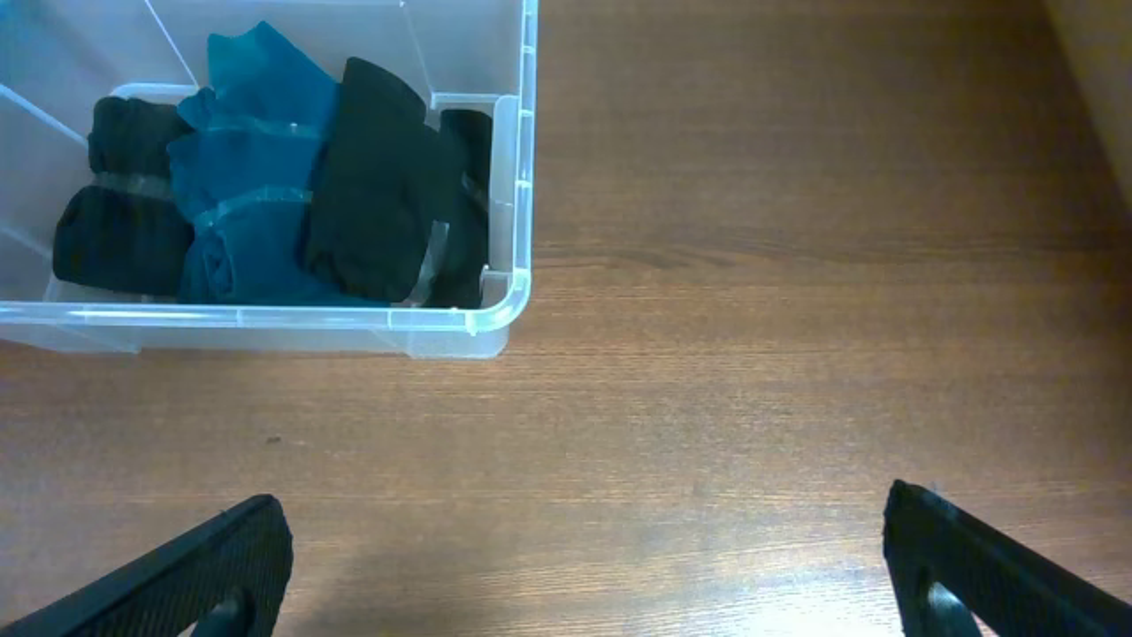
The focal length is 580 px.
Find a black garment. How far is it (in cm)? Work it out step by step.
Location: (124, 232)
Opposite edges: (113, 289), (132, 195)
Span in the image = √((132 − 113)² + (289 − 195)²) = 96 px
True span ≈ 7.0 cm
Distance from the camera = focal length × true span ÷ span in the image = 580 × 7.0 ÷ 96 = 42.3 cm
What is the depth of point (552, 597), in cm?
38.6
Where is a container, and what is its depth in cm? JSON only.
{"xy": [89, 50], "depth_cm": 45.7}
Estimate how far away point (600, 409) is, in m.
0.430
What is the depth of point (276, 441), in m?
0.412
